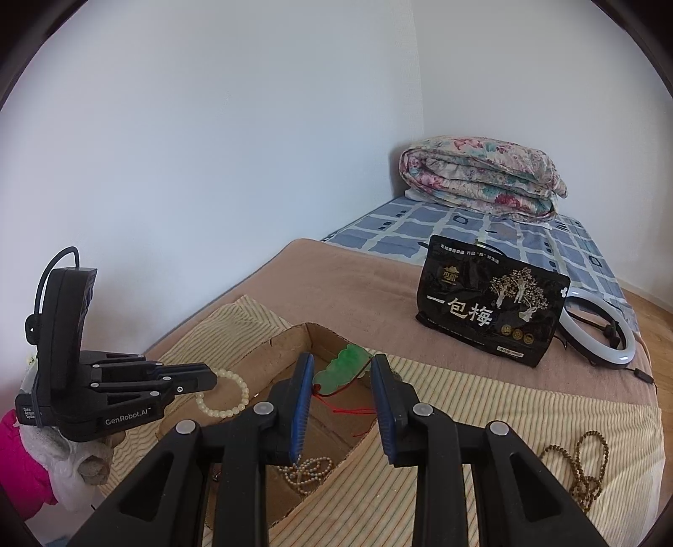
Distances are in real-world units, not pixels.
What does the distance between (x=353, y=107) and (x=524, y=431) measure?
95.6 centimetres

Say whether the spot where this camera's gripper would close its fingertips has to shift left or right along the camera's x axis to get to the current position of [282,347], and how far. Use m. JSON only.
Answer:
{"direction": "left", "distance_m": 0.076}

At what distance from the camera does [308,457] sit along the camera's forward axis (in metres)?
0.25

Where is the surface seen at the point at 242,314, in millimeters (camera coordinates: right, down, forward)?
(-182, 41, 472)

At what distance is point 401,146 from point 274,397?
1.28 metres

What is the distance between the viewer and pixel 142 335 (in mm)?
407

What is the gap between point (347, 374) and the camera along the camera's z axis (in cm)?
12.2

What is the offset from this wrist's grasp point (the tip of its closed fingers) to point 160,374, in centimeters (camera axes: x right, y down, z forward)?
(-14.2, 2.9, 3.6)

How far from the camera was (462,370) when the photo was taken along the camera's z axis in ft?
1.10

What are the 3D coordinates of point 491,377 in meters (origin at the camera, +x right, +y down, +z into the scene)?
(0.224, 0.123, 0.315)

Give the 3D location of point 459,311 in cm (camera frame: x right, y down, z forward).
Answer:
(18.8, 3.0, 37.2)

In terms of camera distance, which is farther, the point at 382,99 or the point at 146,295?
the point at 382,99

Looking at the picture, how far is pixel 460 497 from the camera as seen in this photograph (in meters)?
0.04

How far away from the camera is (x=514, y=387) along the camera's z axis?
286 millimetres

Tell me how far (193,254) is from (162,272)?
3.04 inches

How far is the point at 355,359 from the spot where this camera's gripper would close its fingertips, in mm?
9

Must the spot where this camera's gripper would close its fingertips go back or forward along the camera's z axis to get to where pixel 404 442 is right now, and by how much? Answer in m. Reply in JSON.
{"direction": "back", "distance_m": 0.066}

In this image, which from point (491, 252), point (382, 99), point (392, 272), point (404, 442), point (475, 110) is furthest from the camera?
point (475, 110)

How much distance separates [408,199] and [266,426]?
1.20m

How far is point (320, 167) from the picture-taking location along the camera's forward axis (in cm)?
69.5

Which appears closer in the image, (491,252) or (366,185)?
(491,252)

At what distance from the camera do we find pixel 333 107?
646 mm

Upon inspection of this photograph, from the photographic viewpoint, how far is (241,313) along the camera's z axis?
47.3 cm

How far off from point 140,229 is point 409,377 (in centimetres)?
50.6

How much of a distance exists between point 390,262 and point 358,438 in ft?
1.36

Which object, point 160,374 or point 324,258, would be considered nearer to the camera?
point 160,374

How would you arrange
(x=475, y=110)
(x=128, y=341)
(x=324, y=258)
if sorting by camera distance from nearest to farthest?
(x=128, y=341)
(x=324, y=258)
(x=475, y=110)
